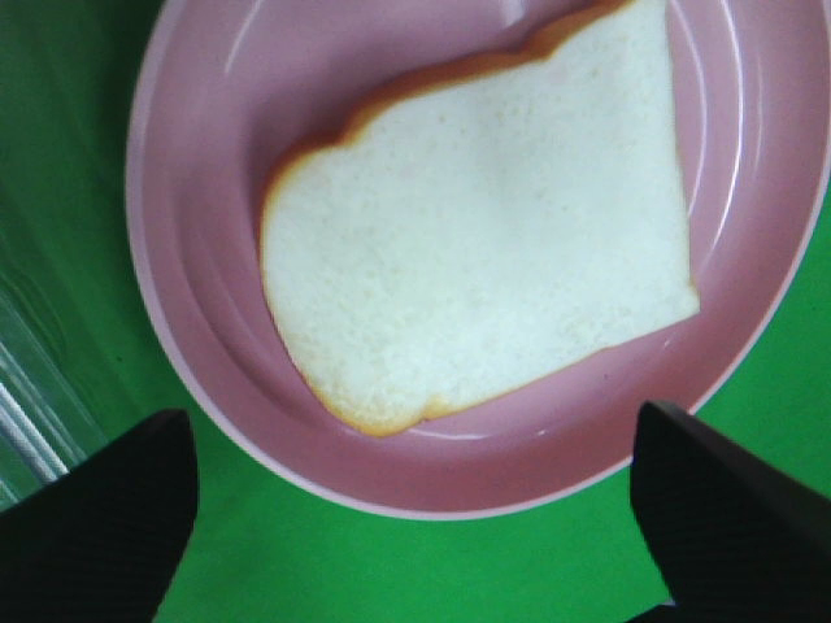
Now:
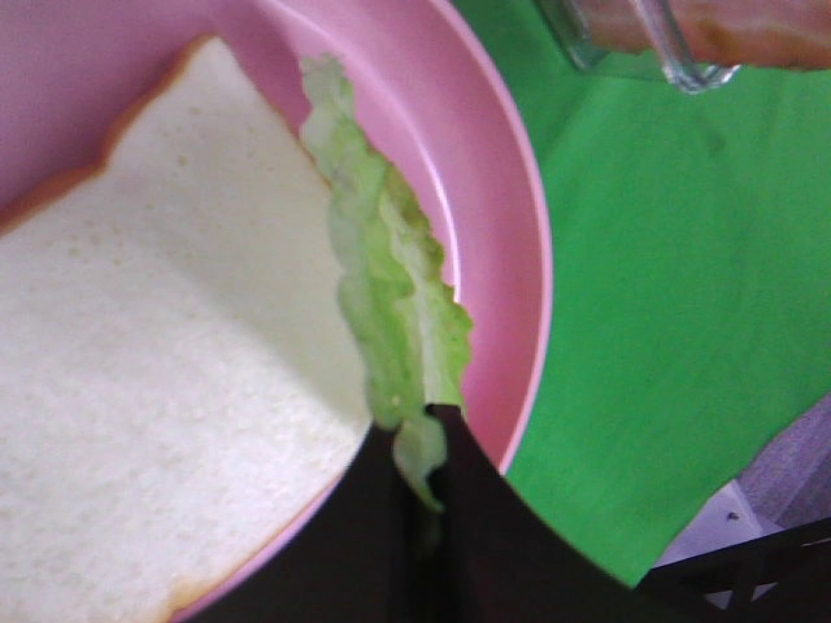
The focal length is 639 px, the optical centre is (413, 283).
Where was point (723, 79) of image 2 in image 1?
out of view
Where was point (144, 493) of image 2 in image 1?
[449, 318]
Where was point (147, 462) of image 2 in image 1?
[461, 295]
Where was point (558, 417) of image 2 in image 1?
[710, 401]
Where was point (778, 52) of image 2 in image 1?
out of view
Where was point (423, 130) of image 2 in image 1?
[740, 114]
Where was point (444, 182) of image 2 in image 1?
[733, 164]
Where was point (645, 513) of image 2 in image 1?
hidden
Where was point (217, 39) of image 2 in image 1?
out of view
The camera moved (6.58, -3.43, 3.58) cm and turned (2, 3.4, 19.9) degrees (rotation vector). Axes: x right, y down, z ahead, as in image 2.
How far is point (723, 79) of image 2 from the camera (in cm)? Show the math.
Same point in image 1: out of view, so can't triangulate
Depth by eye ≈ 17.1 cm
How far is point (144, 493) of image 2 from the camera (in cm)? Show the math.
Same point in image 1: (449, 318)
Lens distortion: small
With the camera's turn undone = (449, 318) rotated by (-2, -3.4, -19.9) degrees = (425, 332)
Parallax in x = 425 - 144 = 281 px
Pixels from centre = 425 - 413 = 12 px
Depth = (focal length × move right - pixels from centre × move ahead) / parallax = (639 × 6.58 - 12 × 3.58) / 281 = (4204.62 - 42.96) / 281 = 4161.66 / 281 = 14.8 cm
